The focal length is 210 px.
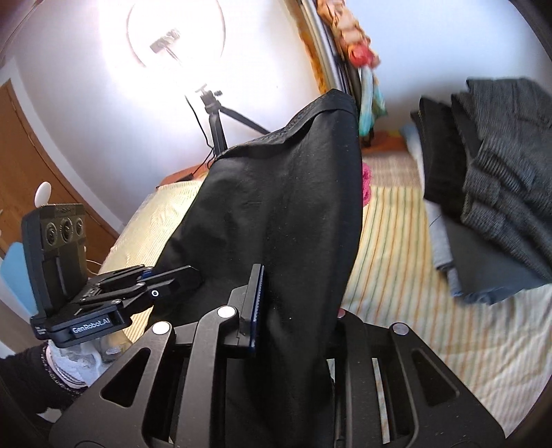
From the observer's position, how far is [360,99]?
0.876 ft

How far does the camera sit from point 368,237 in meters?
0.213

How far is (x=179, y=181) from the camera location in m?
0.554

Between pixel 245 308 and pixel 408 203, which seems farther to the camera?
pixel 408 203

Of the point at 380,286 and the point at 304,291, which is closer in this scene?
the point at 304,291

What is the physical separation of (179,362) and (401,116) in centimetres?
43.3

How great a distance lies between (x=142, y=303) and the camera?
133 millimetres

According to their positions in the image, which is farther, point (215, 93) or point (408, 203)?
point (215, 93)

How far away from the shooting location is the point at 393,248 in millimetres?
192

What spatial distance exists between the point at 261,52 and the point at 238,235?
338 mm

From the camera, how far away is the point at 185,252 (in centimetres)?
16.3

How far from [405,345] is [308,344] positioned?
37mm

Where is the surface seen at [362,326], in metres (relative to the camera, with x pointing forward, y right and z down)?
(0.069, 0.032, 0.039)

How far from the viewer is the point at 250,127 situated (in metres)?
0.387

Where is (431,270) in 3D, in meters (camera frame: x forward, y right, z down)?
(0.158, 0.144, 0.043)

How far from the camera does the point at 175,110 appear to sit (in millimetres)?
405

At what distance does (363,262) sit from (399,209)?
7.6 centimetres

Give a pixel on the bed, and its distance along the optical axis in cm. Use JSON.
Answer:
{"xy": [397, 248], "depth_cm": 19.0}

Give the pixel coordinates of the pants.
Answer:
[283,207]
